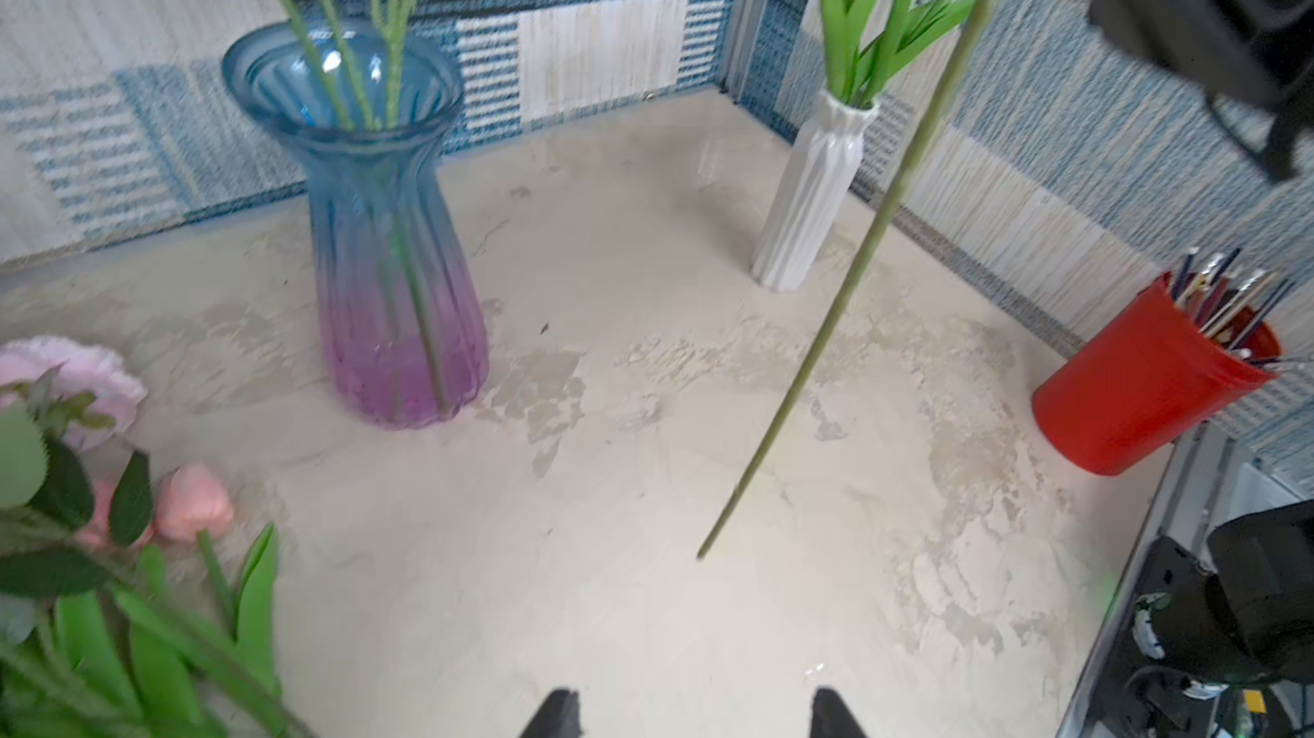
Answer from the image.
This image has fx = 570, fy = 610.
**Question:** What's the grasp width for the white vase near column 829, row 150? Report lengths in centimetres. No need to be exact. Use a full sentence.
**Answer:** Edge to edge, the white vase near column 829, row 150 spans 6 cm.

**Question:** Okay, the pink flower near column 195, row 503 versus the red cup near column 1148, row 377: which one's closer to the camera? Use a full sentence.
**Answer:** Measured from the camera, the closer of the pink flower near column 195, row 503 and the red cup near column 1148, row 377 is the pink flower.

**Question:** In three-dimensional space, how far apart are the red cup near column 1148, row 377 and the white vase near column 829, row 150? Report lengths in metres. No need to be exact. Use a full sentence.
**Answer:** The distance of the red cup near column 1148, row 377 from the white vase near column 829, row 150 is about 0.32 m.

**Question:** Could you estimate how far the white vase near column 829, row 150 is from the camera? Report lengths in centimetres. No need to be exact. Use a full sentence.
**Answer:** The white vase near column 829, row 150 is at a depth of 47 cm.

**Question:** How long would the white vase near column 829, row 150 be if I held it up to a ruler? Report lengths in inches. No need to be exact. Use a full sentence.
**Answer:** The real-world length of the white vase near column 829, row 150 comes to approximately 7 in.

